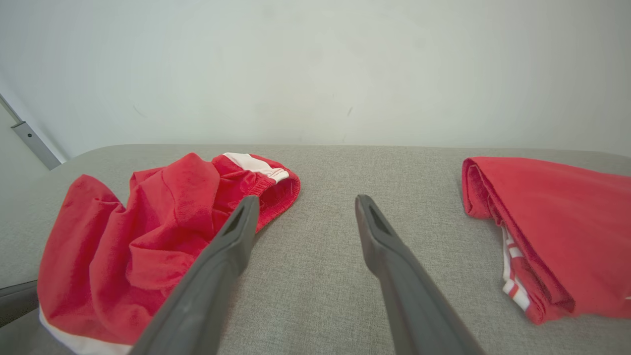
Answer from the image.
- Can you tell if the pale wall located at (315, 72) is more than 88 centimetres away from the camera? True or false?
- false
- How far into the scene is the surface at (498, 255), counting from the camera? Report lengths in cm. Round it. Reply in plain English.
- It's roughly 20 centimetres from the lens.
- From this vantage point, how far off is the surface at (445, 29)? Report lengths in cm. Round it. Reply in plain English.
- I'd estimate 37 centimetres.
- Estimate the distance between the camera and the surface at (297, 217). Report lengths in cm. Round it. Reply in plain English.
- Somewhere near 25 centimetres.
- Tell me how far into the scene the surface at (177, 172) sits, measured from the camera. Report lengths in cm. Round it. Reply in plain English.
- 20 centimetres from the camera.
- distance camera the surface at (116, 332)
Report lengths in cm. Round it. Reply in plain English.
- Depth: 15 centimetres.
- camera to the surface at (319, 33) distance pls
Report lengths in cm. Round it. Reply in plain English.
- 42 centimetres, roughly.
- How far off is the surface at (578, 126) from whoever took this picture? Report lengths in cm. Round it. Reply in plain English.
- It's roughly 41 centimetres from the lens.
